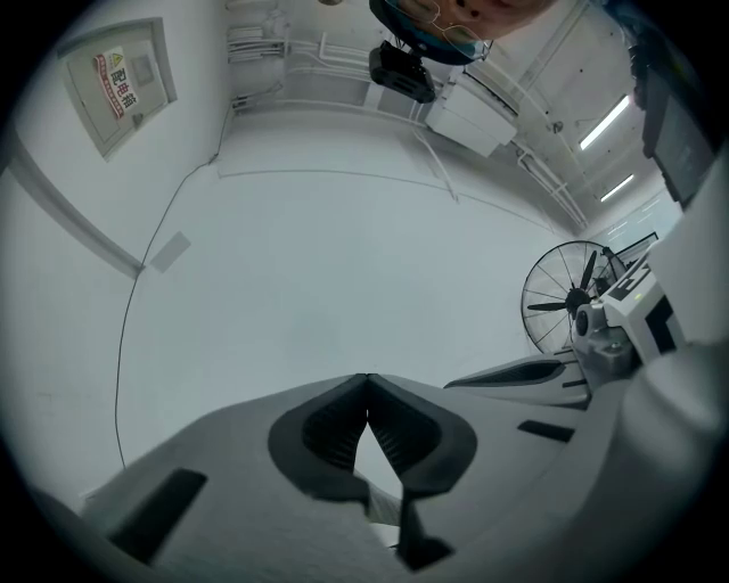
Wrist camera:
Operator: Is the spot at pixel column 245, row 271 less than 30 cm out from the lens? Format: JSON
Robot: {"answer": false}
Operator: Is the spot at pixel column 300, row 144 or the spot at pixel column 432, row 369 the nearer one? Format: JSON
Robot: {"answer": "spot at pixel column 432, row 369"}
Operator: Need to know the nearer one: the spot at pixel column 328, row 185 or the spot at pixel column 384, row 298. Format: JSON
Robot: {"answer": "spot at pixel column 384, row 298"}
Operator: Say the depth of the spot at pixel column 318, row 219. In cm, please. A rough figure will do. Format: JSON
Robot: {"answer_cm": 78}
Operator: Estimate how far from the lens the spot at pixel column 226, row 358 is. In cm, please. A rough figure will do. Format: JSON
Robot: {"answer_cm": 50}
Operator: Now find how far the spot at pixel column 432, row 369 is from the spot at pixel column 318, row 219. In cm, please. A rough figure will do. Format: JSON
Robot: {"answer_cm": 87}
